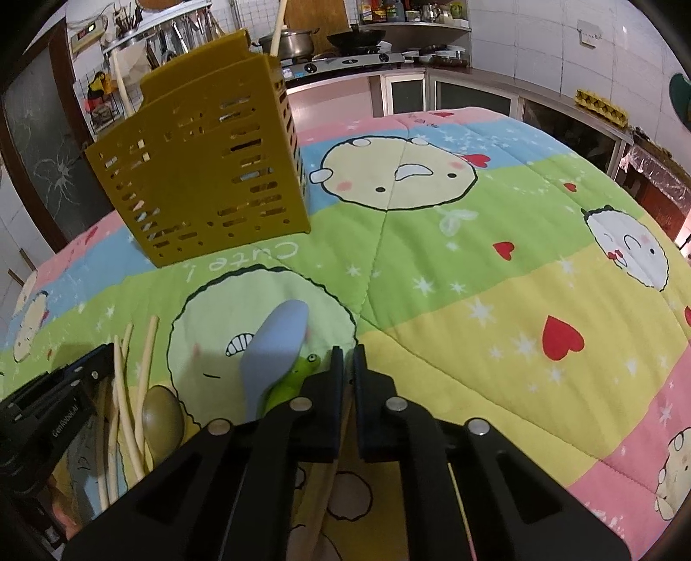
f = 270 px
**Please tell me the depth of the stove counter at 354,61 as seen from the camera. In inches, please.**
Maybe 36.1 in.

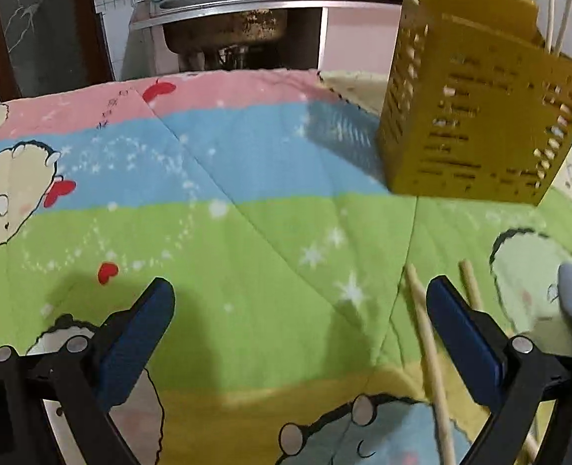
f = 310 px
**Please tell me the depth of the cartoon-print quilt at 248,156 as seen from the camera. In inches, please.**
Maybe 8.9 in.

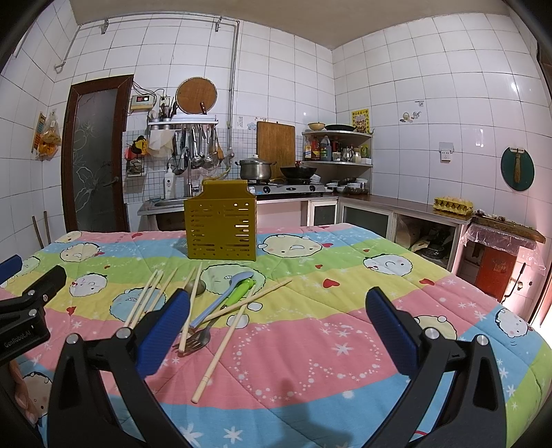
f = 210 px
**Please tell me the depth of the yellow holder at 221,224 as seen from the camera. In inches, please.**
Maybe 16.8 in.

